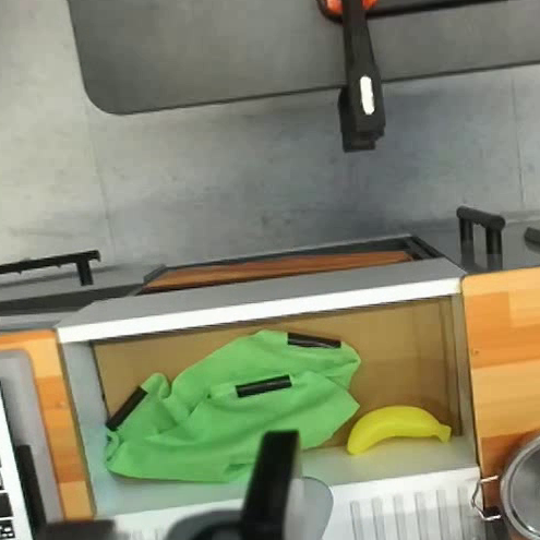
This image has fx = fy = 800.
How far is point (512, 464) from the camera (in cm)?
64.2
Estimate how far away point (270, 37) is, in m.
0.460
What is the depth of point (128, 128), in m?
1.151
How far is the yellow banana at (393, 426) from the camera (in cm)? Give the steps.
True size ≈ 8.2 cm
Endpoints: (349, 433), (437, 420)
Size in pixels = sqrt((437 - 349)^2 + (433 - 420)^2) = 89 px
Depth = focal length * true size / size in pixels = 800 * 8.2 / 89 = 73.7 cm
